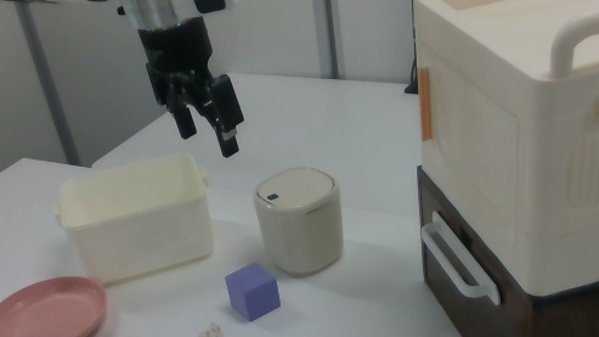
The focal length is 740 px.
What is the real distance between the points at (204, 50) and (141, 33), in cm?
7.3
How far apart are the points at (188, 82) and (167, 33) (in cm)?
6.4
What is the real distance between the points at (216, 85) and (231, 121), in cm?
4.5
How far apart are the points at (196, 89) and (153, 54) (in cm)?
6.1
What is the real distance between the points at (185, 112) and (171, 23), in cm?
15.4
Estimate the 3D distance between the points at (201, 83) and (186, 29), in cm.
6.2
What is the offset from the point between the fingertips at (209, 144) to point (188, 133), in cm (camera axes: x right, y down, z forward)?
-3.0, -1.8, 2.6
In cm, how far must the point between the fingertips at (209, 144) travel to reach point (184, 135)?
4.4
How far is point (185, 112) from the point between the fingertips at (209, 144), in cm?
5.4
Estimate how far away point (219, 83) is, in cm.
82.9
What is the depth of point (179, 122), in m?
0.941
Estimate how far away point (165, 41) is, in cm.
81.2
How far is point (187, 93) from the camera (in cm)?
85.8
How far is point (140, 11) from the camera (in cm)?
78.9
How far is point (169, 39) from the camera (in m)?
0.811
